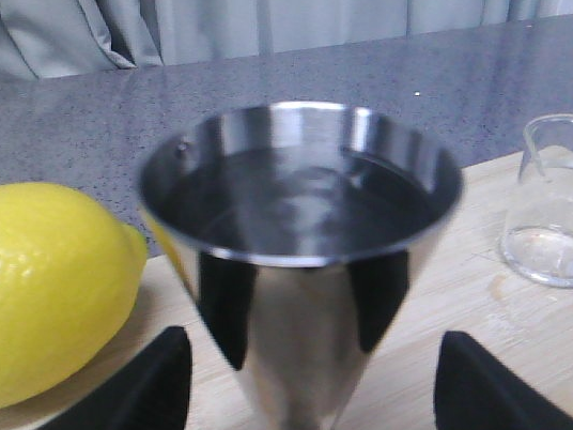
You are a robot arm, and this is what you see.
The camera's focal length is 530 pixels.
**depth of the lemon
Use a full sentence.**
The lemon appears at a camera distance of 0.152m.

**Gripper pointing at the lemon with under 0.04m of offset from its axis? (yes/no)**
no

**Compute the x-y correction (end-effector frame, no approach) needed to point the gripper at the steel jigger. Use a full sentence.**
The lateral and vertical move bringing the gripper in line with the steel jigger is 0.002m left and 0.046m up.

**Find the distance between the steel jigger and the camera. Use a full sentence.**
From the look of it, the steel jigger is 0.060m from the camera.

